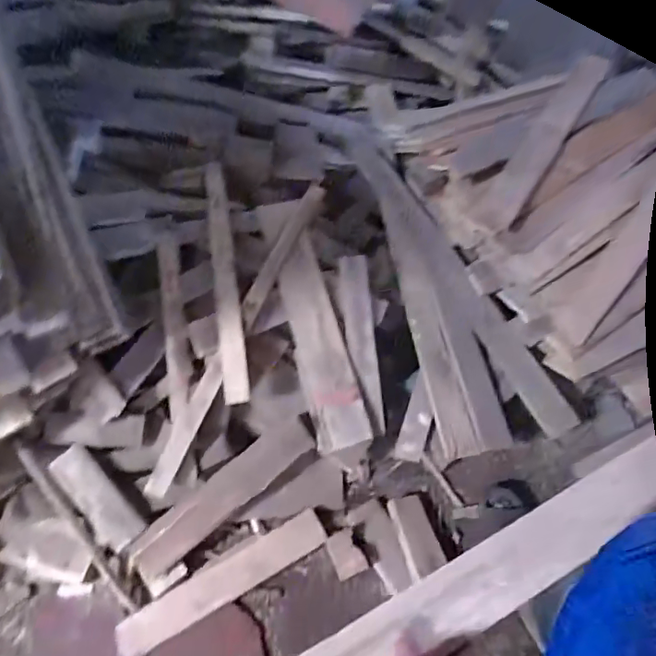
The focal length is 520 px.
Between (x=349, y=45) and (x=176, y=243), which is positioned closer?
(x=176, y=243)

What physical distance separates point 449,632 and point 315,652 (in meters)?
0.163

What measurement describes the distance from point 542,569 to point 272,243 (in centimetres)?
111.2

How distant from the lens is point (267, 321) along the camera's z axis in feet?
4.500

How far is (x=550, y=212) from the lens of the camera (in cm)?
139.2

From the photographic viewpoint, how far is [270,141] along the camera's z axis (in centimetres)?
150.0

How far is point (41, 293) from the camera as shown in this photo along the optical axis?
1091 mm

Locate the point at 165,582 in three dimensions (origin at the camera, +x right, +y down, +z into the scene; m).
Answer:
(-0.393, 0.616, 1.253)

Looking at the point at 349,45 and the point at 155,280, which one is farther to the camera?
the point at 349,45

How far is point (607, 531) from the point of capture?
0.635 metres

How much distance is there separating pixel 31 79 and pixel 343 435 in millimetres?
1287

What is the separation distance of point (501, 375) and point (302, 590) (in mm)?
763

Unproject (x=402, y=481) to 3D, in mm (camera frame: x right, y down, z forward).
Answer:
(205, 420, 1419)

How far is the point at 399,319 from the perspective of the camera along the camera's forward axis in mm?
1440

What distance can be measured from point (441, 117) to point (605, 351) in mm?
795

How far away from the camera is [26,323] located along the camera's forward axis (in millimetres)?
1029

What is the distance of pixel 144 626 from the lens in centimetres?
118.5

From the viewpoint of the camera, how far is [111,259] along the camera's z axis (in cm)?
133.5

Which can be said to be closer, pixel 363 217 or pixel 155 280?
pixel 155 280

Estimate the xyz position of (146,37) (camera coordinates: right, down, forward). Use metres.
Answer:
(-0.671, -1.073, 1.903)

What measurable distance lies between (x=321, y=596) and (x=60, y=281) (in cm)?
97.3
